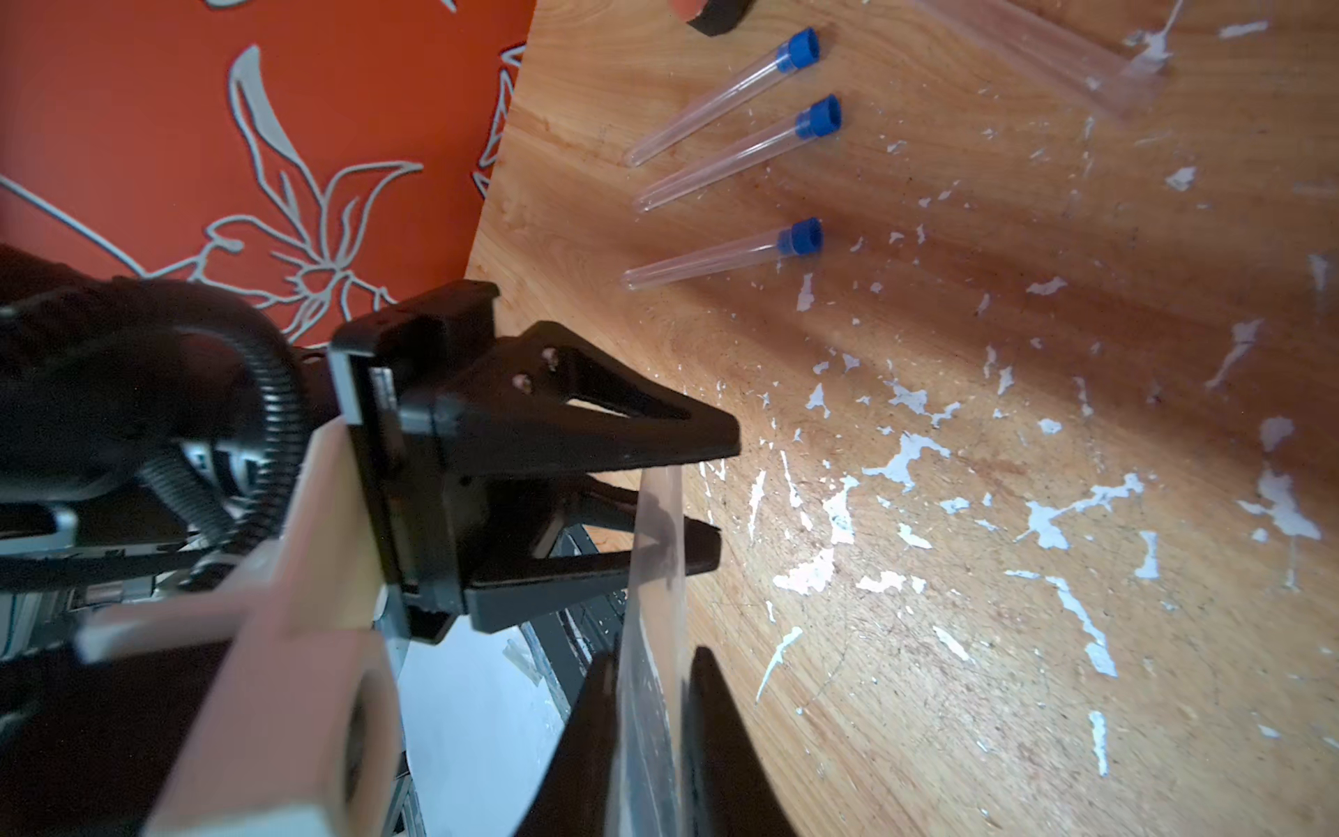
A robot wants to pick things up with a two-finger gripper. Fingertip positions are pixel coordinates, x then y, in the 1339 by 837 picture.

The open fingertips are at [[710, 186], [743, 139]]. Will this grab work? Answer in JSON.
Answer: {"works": false, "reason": "slips"}

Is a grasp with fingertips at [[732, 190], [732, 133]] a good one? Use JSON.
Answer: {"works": true}

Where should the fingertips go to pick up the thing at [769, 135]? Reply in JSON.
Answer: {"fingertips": [[731, 190], [736, 130]]}

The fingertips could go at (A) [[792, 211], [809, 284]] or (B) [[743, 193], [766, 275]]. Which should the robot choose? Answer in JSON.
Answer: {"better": "A", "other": "misses"}

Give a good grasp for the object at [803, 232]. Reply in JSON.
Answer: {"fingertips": [[794, 215], [805, 280]]}

